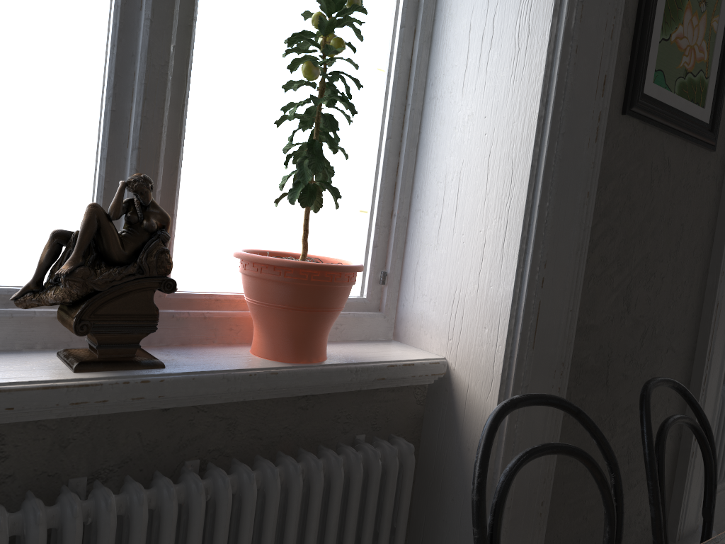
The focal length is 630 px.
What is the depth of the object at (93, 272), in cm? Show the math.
Edges: (134, 173), (133, 369)
Physical span: about 32.6 cm
Span in the image = sqrt((134 - 133)^2 + (369 - 173)^2) = 196 px
Depth = focal length * physical span / span in the image = 630 * 32.6 / 196 = 104.8 cm
